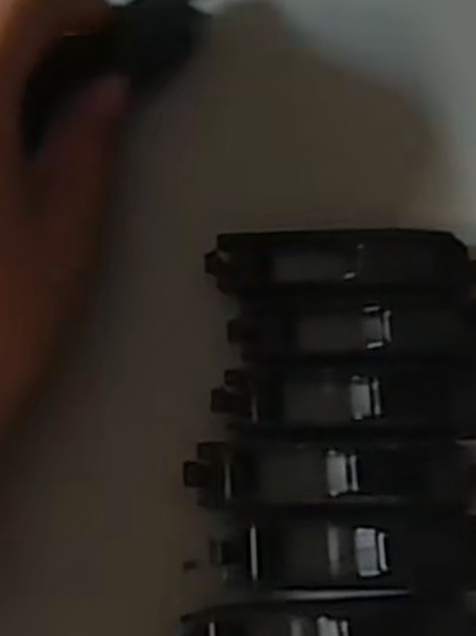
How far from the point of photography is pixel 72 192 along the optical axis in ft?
0.80

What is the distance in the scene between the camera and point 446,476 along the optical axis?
26.9 centimetres

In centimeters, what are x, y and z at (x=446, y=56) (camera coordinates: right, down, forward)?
(6.4, -8.1, 30.2)

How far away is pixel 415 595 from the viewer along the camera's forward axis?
0.874ft

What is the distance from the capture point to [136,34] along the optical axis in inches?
11.00

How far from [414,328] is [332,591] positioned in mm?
70

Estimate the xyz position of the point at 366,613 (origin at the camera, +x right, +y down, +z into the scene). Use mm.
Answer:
(31, 73, 266)

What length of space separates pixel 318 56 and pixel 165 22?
0.162 ft

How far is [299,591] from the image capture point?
0.27 metres

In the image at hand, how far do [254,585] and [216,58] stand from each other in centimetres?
14.8

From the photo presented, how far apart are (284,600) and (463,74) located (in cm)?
15.9

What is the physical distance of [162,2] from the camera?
0.930 ft

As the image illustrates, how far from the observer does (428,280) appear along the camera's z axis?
0.27 metres

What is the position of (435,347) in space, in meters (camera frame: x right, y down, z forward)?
(0.052, 0.007, 0.272)

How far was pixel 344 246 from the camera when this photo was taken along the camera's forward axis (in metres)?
0.27

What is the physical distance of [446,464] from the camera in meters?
0.27

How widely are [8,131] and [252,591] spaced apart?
0.13 metres
